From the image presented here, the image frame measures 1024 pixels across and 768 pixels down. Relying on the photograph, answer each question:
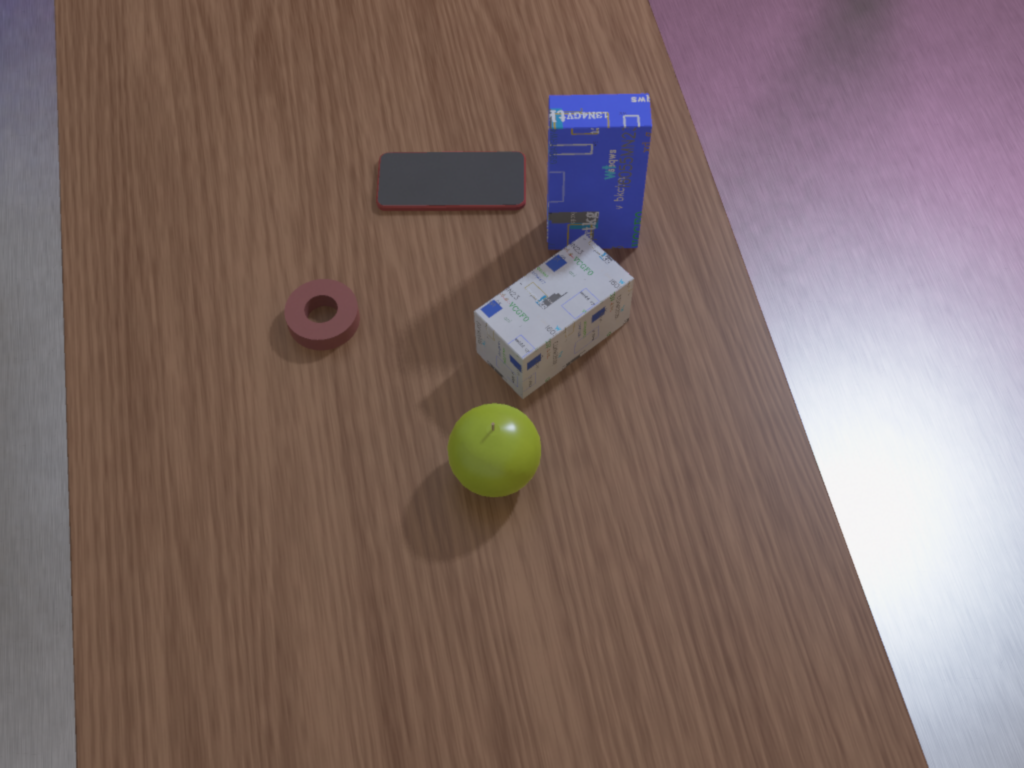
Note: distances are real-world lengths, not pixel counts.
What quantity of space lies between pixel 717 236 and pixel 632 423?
232 mm

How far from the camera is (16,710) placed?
1.796 meters

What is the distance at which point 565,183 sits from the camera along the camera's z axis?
1.178m

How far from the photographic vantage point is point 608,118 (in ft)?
3.670

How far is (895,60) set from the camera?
240.4 centimetres

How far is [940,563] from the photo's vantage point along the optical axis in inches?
74.36

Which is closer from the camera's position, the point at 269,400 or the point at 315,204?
the point at 269,400

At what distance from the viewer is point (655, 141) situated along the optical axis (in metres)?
1.336

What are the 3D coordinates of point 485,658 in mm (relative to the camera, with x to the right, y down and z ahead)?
(-22, 227, 1055)

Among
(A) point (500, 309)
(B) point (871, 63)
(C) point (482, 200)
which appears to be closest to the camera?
(A) point (500, 309)

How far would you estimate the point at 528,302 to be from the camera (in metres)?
1.150

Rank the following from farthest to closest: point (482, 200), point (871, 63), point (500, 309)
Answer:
point (871, 63)
point (482, 200)
point (500, 309)

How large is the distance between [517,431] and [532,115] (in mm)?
426

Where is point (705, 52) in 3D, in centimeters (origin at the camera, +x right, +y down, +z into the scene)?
(36.7, -62.8, 242.1)

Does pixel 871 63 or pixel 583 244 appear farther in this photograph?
pixel 871 63

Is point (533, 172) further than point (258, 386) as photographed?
Yes

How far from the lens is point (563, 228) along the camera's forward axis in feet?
4.057

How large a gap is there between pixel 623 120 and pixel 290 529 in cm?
46.1

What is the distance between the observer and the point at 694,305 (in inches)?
48.44

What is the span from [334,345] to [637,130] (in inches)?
13.61

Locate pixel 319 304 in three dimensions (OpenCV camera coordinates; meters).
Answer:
(-0.186, -0.077, 1.232)

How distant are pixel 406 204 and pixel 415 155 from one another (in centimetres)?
6.4

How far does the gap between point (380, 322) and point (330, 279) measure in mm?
64
